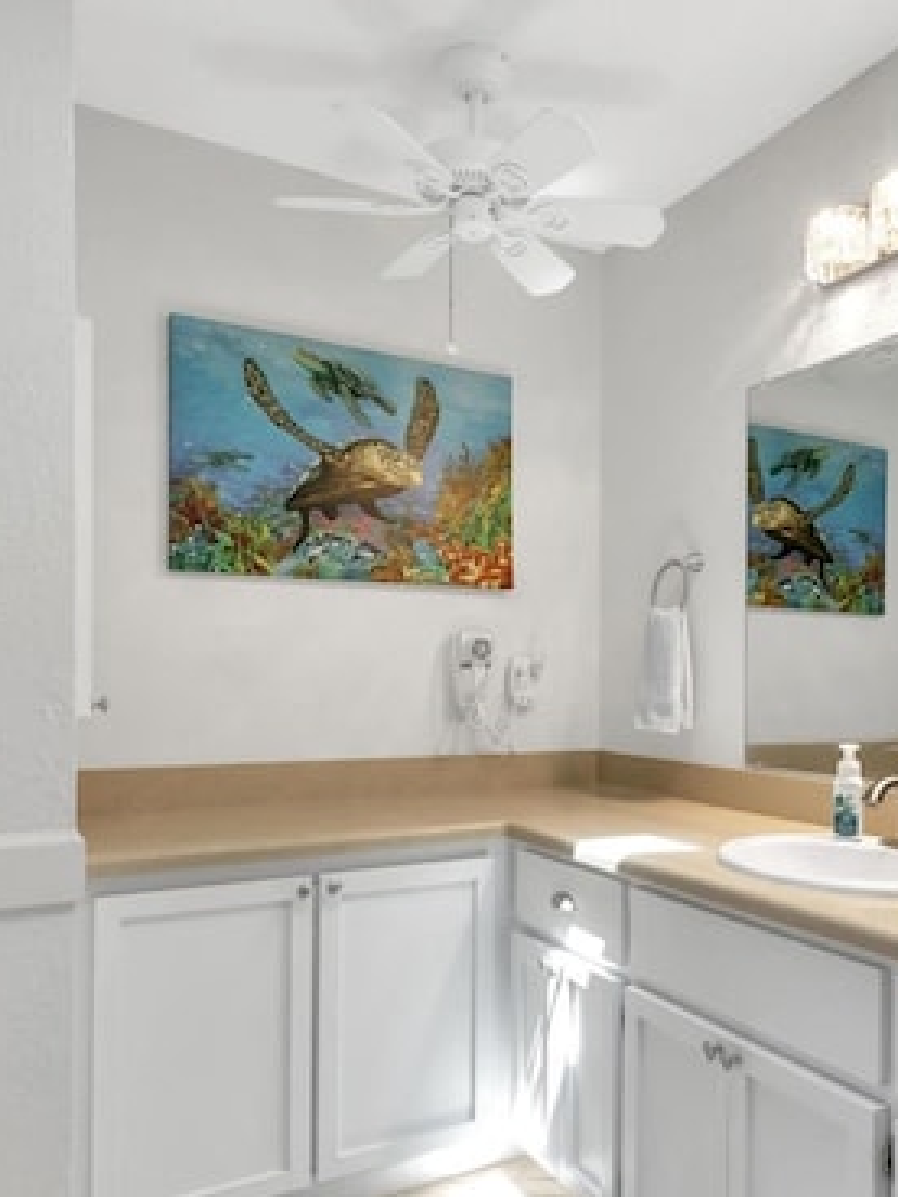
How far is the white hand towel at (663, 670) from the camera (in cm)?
274.9
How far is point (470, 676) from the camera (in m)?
2.975
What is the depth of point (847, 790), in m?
2.020
